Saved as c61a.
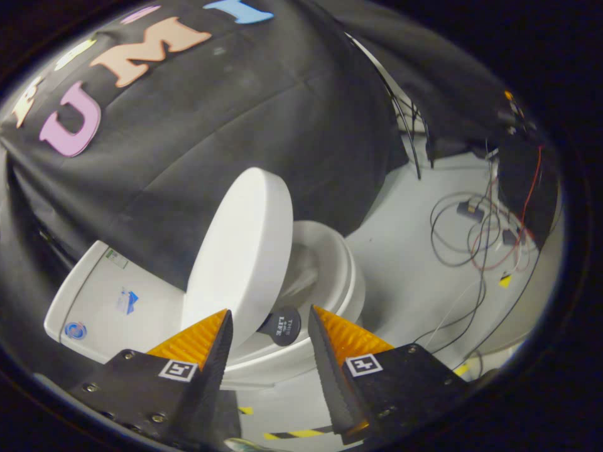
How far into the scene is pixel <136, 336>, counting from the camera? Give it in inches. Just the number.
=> 10.1
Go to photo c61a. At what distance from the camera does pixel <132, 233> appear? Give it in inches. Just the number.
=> 23.3
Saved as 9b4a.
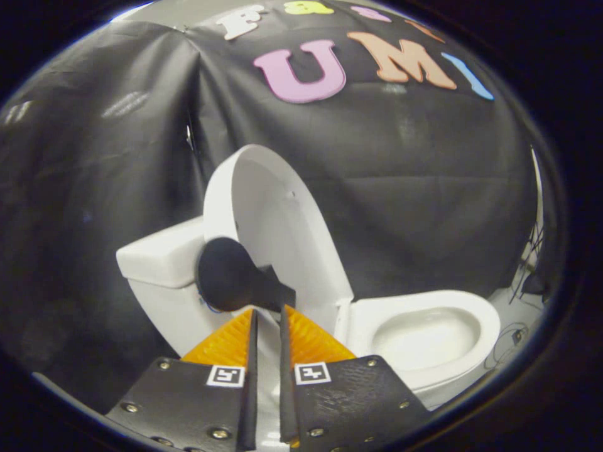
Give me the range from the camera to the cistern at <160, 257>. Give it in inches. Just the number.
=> 4.7
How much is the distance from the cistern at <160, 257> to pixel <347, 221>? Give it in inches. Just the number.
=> 23.5
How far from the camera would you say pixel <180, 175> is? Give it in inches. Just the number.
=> 18.8
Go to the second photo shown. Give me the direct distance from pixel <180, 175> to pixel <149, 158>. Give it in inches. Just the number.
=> 4.3
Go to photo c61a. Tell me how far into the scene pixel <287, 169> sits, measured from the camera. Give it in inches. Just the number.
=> 26.5
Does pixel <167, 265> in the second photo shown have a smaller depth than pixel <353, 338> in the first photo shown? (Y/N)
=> N
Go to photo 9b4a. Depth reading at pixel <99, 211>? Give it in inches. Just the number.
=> 11.6
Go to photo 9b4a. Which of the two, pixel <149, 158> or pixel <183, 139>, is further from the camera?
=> pixel <183, 139>
